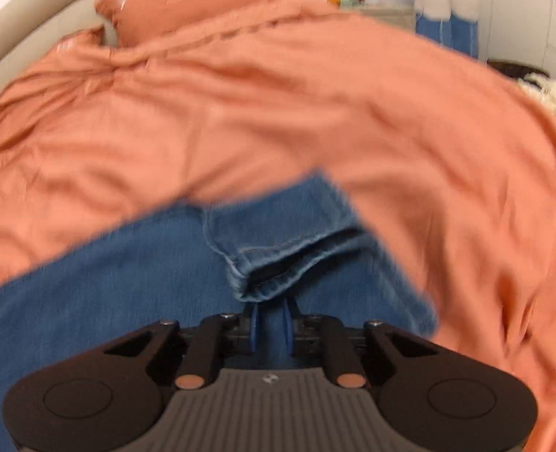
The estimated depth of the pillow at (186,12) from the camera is 633 millimeters.
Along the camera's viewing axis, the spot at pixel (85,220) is 240 millimeters out.
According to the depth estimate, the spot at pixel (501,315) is 120 millimeters from the camera.
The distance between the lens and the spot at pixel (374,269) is 147 millimeters.
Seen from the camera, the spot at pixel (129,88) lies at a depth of 432 millimeters.
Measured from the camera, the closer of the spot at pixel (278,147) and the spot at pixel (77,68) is the spot at pixel (278,147).
